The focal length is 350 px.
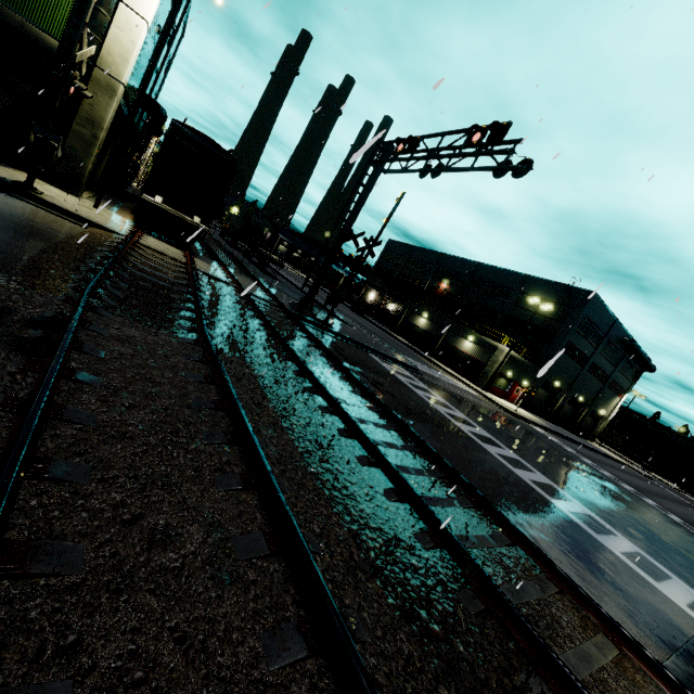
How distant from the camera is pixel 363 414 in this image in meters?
8.13

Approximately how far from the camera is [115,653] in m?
1.91

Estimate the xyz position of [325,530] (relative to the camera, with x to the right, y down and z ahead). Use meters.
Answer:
(-0.23, 2.02, 3.80)

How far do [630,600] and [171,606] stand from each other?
8568 mm

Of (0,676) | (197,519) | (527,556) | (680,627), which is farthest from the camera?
(680,627)

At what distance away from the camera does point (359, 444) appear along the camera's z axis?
20.9ft

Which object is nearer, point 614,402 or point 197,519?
point 197,519

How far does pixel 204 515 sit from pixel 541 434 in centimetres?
3017

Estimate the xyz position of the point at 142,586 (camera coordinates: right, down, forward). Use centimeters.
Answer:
(-135, 158, 230)

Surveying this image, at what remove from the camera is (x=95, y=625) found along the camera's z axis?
1.98 metres

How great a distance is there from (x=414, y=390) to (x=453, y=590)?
12.0 meters

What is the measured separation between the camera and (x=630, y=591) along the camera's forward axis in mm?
7094

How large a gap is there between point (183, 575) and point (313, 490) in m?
2.10

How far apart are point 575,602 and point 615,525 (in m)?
9.23

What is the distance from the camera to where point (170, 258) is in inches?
525

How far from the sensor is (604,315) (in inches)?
1602

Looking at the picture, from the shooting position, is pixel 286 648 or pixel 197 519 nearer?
pixel 286 648

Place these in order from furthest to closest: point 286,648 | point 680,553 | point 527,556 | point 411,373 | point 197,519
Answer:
1. point 411,373
2. point 680,553
3. point 527,556
4. point 197,519
5. point 286,648

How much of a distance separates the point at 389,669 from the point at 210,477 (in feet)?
7.43

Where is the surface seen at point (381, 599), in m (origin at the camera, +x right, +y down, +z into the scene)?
(0.33, 2.44, 3.36)

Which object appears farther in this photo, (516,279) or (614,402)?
(614,402)

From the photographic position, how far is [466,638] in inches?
132

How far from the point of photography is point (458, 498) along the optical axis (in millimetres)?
6328
